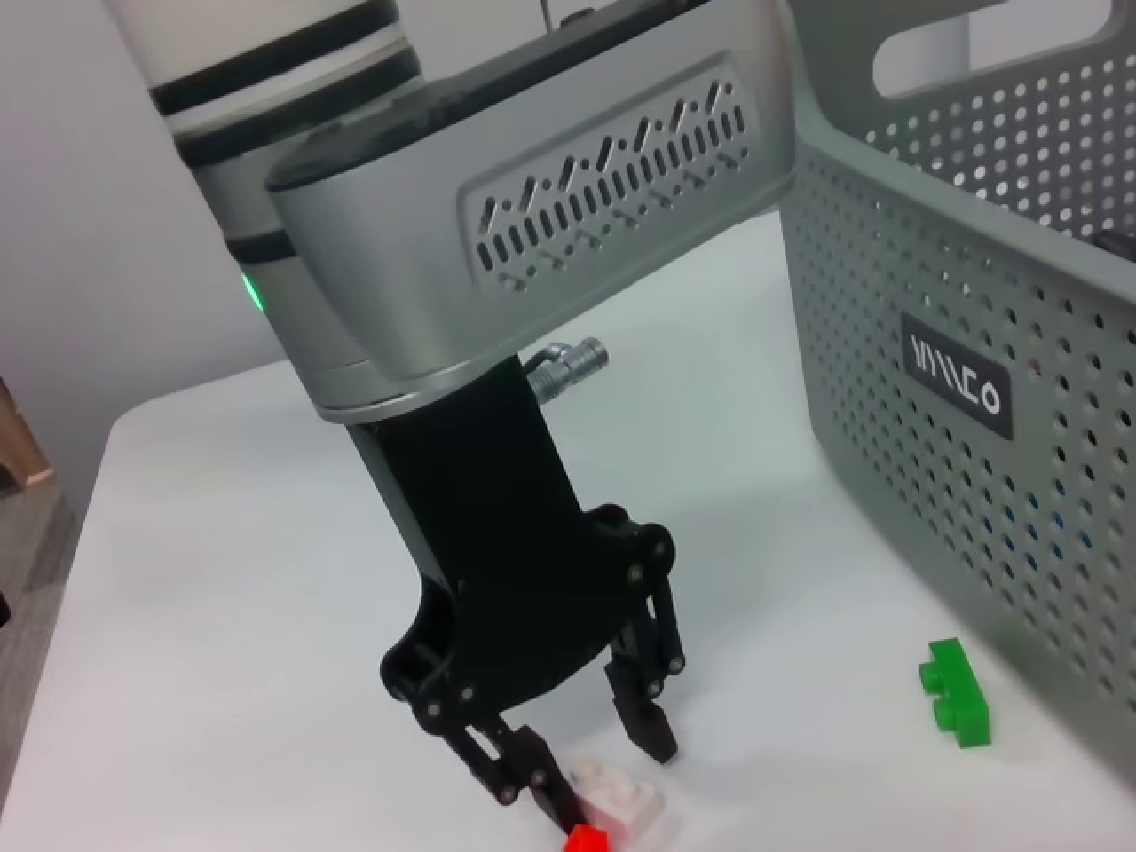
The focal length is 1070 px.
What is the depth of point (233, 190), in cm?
22.3
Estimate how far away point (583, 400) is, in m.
0.553
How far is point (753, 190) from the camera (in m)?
0.247
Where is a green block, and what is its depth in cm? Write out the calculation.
Position in the image: (948, 678)
Edge pixels: (935, 643), (974, 746)
Size in the image = sqrt((974 - 935)**2 + (746 - 643)**2) = 110 px
Actual size ~ 3.2 cm
Distance from the camera = focal length * actual size / size in the image = 1070 * 3.2 / 110 = 31.1 cm
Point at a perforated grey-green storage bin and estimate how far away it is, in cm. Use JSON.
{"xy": [968, 323], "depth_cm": 29.1}
